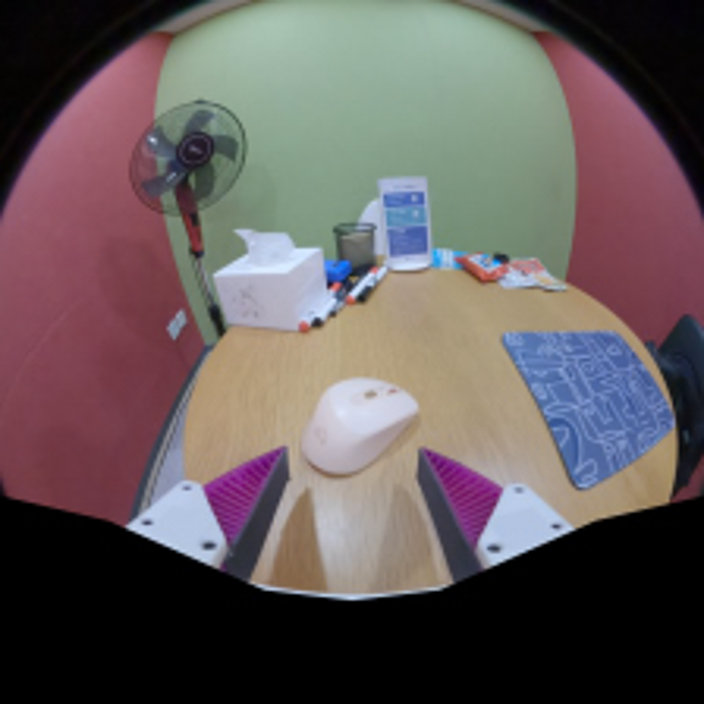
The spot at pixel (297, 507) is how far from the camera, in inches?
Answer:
About 7.5in.
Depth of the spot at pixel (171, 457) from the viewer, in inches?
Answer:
About 41.2in.
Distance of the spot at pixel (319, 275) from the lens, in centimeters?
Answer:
About 42.8cm.
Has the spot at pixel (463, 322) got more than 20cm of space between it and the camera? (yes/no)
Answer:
Yes.
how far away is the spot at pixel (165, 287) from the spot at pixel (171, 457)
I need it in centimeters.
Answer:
About 87.1cm.
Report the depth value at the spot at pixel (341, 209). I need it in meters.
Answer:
About 1.180m.
